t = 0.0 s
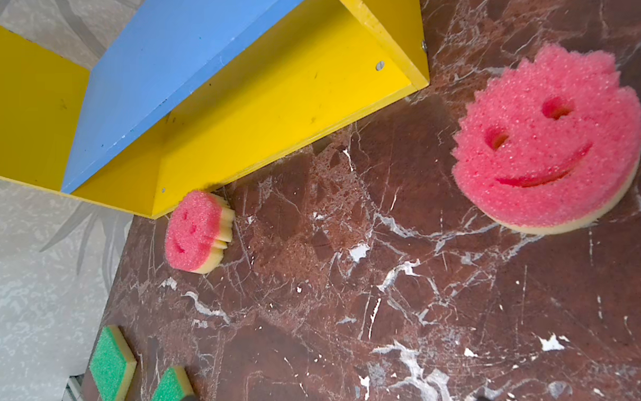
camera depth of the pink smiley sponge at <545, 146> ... 0.207 metres
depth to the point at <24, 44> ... 0.534 metres
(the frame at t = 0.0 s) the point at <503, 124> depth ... 0.227 metres
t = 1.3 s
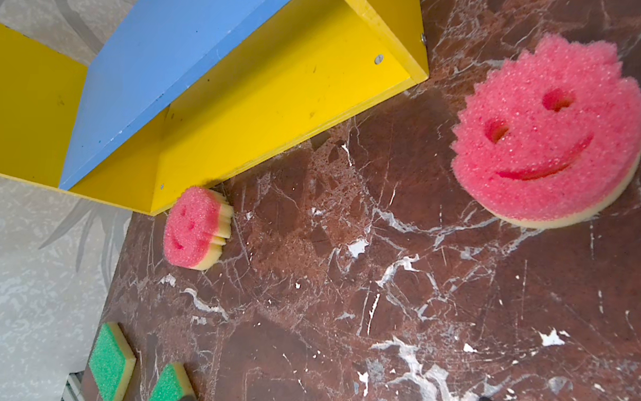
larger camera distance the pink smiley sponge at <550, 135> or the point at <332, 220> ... the point at <332, 220>
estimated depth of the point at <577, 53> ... 0.204 metres
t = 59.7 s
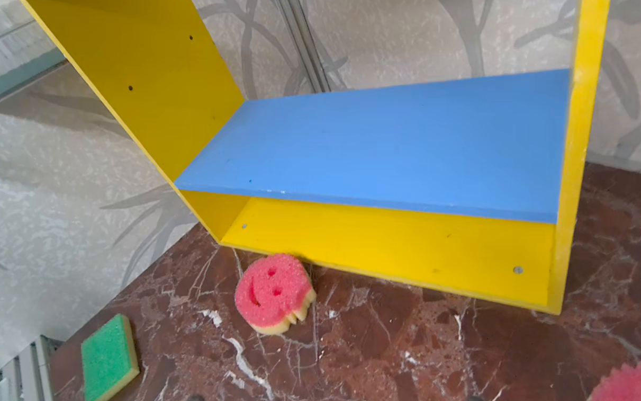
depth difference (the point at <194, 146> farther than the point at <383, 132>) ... 0.143 metres
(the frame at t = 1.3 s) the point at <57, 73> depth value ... 0.557 metres
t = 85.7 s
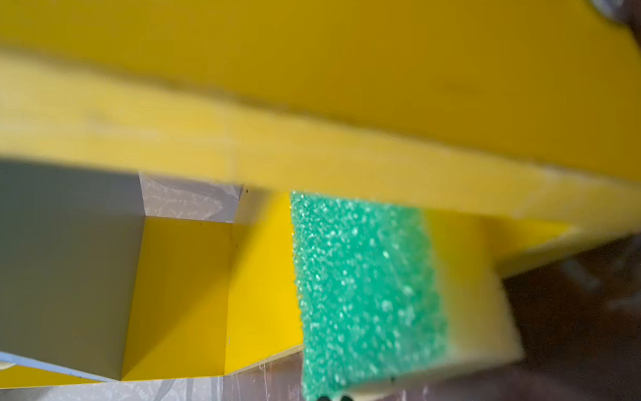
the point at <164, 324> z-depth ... 0.463 metres
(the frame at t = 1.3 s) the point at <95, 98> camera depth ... 0.504 metres
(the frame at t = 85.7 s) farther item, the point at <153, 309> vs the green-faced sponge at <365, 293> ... the point at <153, 309>
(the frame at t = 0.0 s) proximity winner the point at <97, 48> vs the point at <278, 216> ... the point at <278, 216>
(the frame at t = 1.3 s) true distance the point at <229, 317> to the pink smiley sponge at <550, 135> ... 0.358 metres
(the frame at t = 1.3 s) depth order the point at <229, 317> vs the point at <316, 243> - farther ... the point at <229, 317>
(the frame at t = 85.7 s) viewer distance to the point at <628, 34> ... 0.060 metres
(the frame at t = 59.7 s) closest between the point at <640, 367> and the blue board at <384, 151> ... the point at <640, 367>
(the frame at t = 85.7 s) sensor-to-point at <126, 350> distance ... 0.438 metres
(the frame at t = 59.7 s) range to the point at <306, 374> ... 0.417 metres
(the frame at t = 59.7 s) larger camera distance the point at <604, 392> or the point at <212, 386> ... the point at <212, 386>
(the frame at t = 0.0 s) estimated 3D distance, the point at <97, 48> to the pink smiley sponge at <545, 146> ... 0.779 metres
